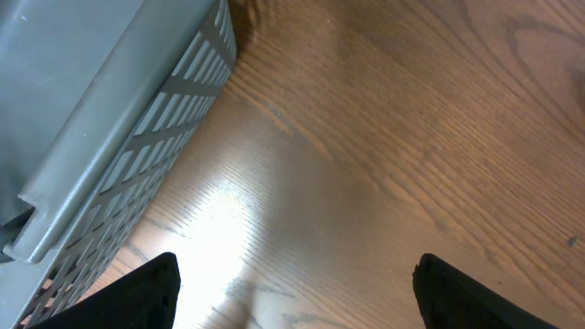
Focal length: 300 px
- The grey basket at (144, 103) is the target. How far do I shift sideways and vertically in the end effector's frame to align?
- 5.7 cm to the left; 4.3 cm up
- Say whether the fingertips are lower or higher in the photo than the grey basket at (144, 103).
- lower
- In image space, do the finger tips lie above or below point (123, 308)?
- above
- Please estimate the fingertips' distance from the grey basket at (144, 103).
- 8.3 cm
